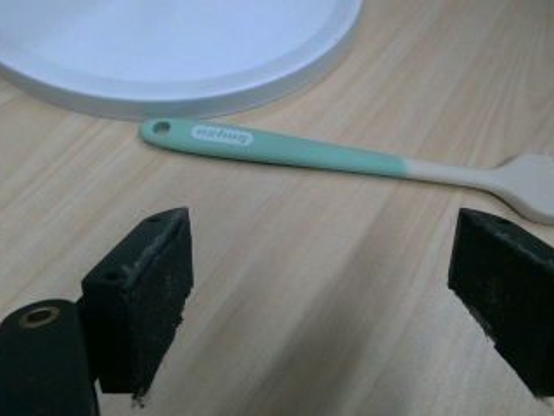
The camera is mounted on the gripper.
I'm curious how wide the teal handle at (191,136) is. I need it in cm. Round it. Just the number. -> 1
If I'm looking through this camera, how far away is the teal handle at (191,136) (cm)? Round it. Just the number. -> 15
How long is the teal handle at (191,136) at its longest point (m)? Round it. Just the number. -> 0.11
